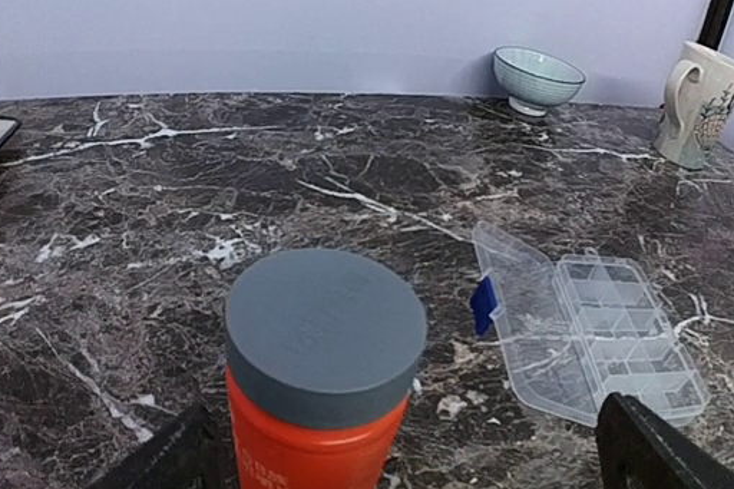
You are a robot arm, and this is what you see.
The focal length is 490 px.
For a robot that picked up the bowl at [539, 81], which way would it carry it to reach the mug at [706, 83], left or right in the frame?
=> Right
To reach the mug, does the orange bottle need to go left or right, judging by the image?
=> Right
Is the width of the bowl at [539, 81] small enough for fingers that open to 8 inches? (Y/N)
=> Y
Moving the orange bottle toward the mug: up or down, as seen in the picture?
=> Up
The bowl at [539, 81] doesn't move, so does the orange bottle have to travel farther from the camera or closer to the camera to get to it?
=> Farther
